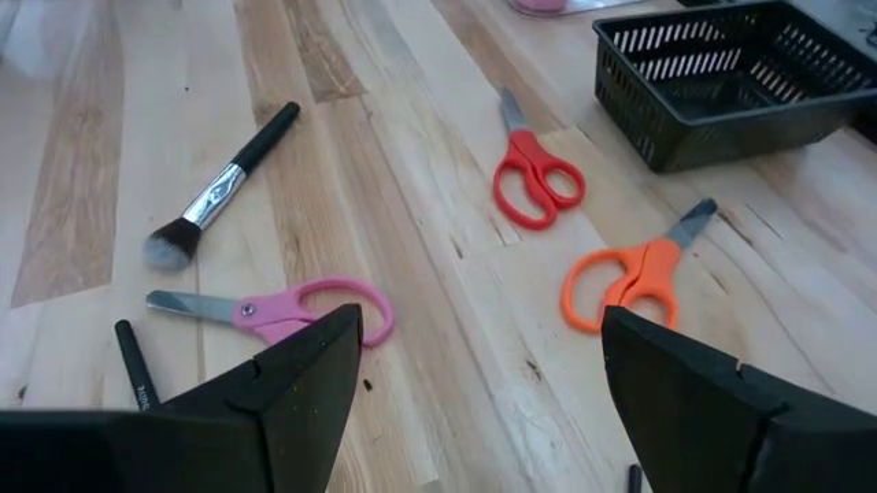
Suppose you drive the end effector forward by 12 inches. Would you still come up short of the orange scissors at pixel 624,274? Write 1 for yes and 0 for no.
0
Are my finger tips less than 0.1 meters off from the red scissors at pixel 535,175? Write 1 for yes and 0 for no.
0
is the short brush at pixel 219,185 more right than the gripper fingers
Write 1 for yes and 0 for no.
0
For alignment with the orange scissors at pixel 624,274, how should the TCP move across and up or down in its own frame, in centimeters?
9.1 centimeters right, then 4.4 centimeters down.
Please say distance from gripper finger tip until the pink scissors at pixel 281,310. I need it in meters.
0.145 meters.
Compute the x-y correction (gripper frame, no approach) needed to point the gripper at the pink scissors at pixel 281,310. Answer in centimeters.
9.0 centimeters left, then 5.2 centimeters down.
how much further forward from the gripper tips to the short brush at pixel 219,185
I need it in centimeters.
16.3 centimeters.
